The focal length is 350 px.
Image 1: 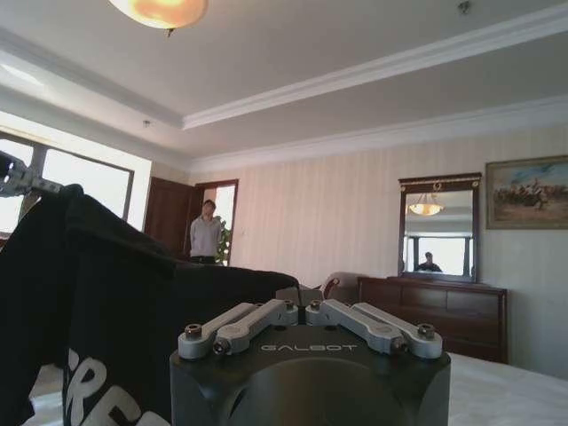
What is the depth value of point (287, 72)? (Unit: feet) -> That's 10.1ft.
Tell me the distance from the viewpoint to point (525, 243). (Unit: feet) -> 9.4ft, roughly.
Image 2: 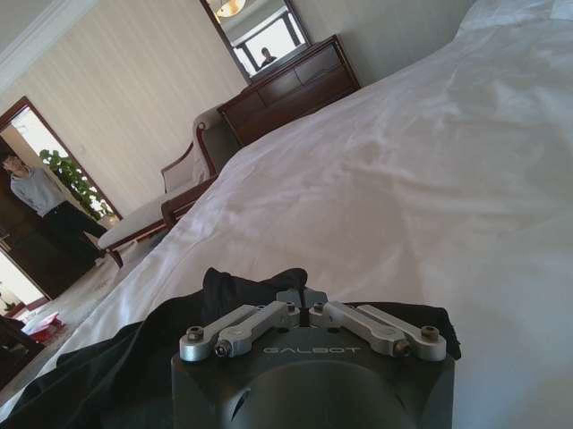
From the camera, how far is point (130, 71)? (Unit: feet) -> The depth is 11.7ft.
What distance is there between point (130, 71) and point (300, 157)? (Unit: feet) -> Straight line: 11.2ft.
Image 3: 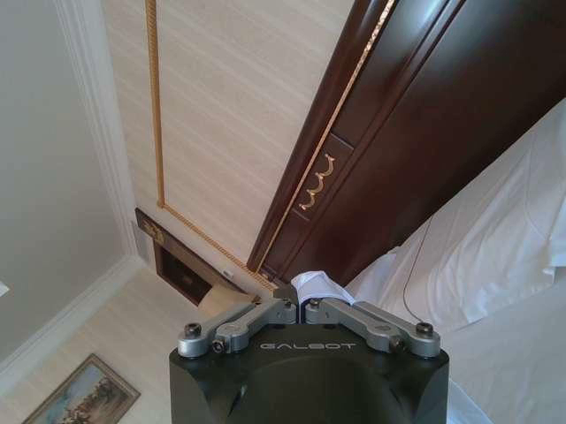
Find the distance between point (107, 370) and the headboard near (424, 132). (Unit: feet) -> The distance is about 11.2ft.
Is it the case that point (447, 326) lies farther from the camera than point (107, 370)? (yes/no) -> no
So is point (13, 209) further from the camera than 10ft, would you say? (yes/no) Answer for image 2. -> yes
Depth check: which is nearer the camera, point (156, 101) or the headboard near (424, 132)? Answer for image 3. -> Should be the headboard near (424, 132).
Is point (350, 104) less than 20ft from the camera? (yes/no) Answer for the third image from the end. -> yes
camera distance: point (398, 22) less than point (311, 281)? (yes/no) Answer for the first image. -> yes
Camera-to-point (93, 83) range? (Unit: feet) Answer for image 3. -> Point (93, 83) sits about 6.3ft away.
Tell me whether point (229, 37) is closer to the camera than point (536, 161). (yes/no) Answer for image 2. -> no
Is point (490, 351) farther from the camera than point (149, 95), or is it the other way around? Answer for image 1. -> The farther one is point (149, 95).
